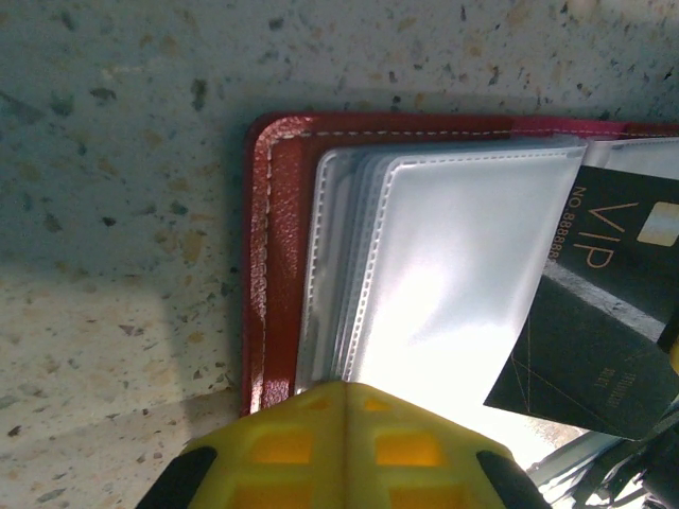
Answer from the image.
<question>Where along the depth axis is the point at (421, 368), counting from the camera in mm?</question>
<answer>~101mm.</answer>
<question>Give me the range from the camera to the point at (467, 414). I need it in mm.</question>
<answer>~128mm.</answer>
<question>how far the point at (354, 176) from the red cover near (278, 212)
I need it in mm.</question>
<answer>~14mm.</answer>
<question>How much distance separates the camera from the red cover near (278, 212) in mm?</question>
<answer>~67mm.</answer>
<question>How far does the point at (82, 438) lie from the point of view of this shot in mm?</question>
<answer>~78mm.</answer>
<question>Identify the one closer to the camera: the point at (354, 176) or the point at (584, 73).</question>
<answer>The point at (354, 176).</answer>
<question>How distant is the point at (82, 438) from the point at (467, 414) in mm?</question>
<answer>~103mm.</answer>
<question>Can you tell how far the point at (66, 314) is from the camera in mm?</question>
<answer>~65mm.</answer>
